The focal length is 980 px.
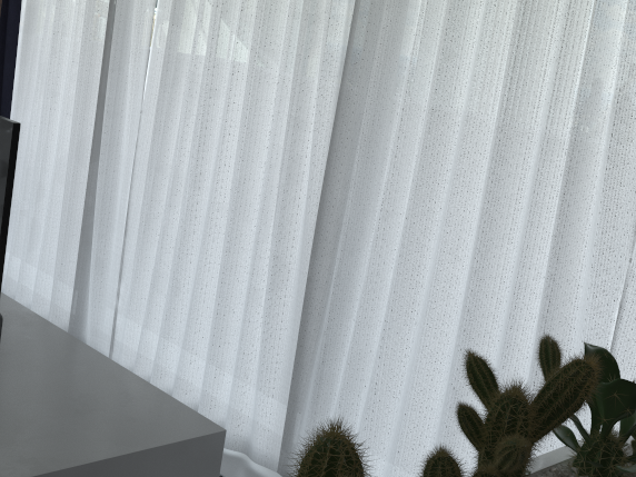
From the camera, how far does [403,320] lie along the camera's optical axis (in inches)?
121

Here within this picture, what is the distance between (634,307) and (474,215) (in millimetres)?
569

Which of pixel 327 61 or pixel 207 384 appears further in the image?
pixel 207 384

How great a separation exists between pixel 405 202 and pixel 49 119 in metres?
2.10

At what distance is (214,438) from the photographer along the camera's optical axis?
2.64 m

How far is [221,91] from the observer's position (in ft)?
12.1

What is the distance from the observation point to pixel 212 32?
3630mm

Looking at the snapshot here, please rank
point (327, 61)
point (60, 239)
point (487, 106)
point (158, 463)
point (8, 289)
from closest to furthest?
point (158, 463) → point (487, 106) → point (327, 61) → point (60, 239) → point (8, 289)

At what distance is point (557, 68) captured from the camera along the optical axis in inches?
104

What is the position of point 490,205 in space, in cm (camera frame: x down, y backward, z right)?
(-10, -279, 49)

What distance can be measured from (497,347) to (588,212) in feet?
1.61

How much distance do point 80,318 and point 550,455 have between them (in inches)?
122

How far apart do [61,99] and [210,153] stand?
109 centimetres

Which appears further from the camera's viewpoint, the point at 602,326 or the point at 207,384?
the point at 207,384

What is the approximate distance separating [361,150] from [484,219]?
1.63ft

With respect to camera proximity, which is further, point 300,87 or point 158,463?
point 300,87

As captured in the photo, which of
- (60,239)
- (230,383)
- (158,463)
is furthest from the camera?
(60,239)

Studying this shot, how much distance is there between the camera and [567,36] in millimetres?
2622

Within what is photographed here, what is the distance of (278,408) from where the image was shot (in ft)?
11.6

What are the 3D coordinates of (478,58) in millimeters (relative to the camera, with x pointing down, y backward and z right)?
(-522, -2821, 466)

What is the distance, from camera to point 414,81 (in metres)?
3.00

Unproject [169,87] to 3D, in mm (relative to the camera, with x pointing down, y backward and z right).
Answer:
(-596, -3836, -585)

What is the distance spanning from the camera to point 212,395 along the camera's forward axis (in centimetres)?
376
